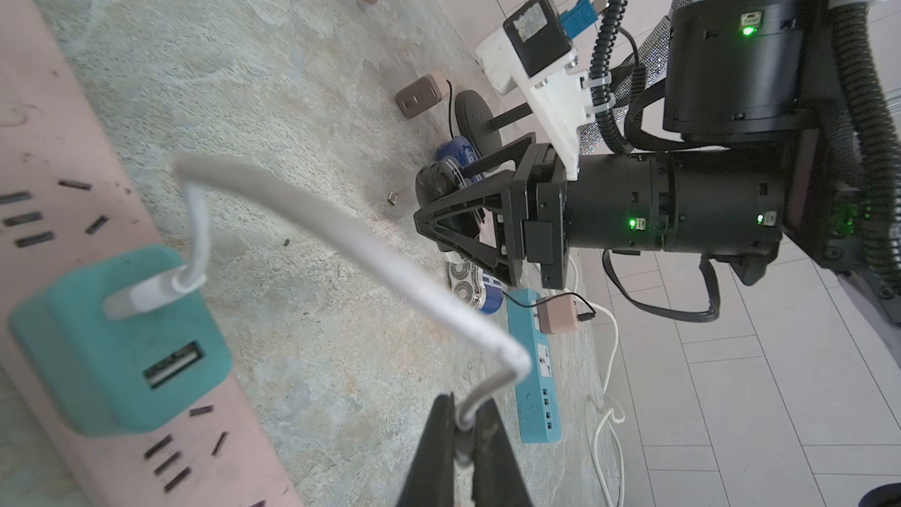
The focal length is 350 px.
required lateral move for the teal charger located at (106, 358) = Left
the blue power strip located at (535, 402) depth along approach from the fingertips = 0.185 metres
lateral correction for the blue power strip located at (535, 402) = Right
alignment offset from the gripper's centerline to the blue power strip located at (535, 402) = 0.073 metres to the right / 0.254 metres down
